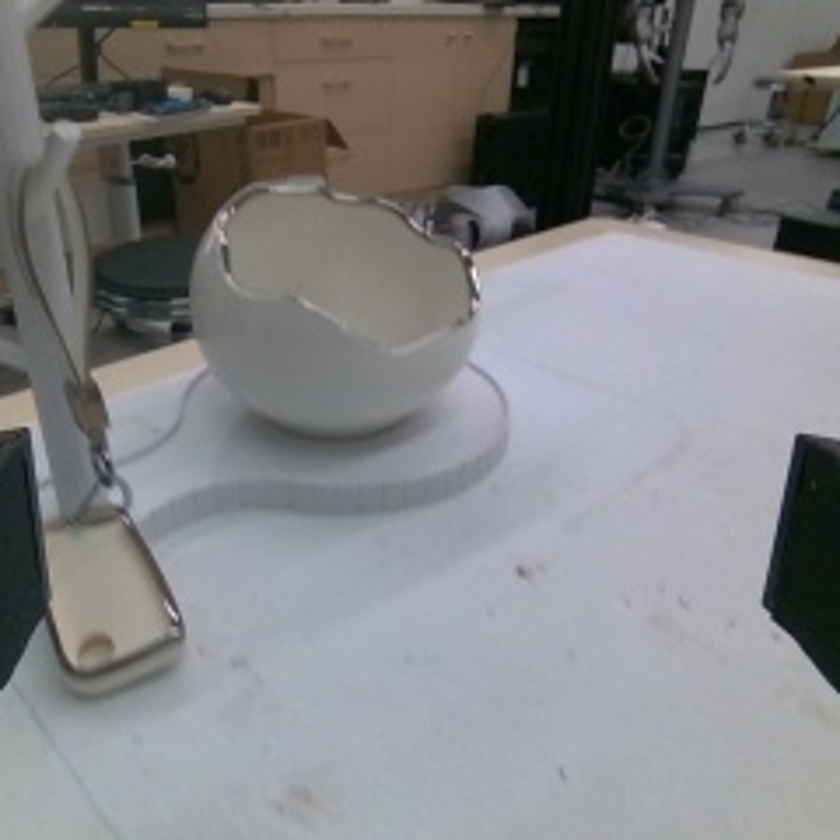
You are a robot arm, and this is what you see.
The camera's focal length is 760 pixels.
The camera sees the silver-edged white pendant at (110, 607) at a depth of 26.9 cm.
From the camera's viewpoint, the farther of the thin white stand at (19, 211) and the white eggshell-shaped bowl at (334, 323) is the white eggshell-shaped bowl.
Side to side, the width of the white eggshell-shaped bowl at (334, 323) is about 12.5 cm.
